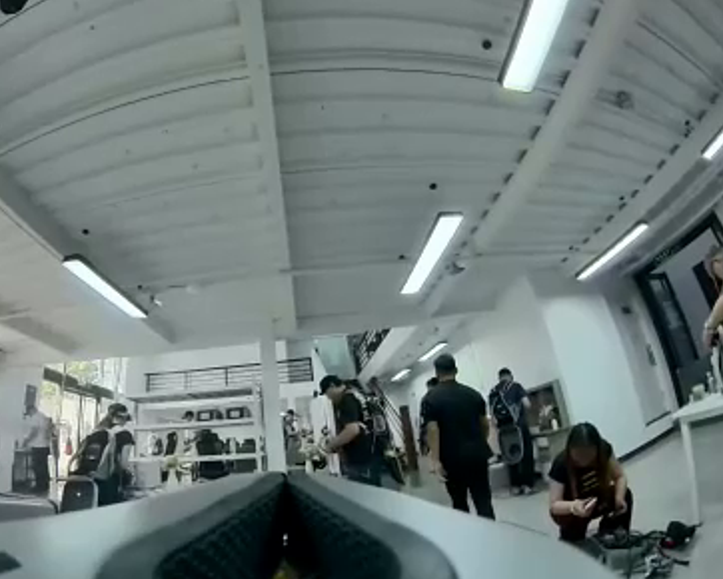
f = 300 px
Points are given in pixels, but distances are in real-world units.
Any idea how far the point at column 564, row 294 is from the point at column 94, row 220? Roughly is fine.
I'd say 5.6 m.
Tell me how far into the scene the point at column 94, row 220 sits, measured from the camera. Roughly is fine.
Close to 1.9 m.
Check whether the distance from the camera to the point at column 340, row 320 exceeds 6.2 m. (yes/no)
no
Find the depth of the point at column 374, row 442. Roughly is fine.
The point at column 374, row 442 sits about 2.4 m away.
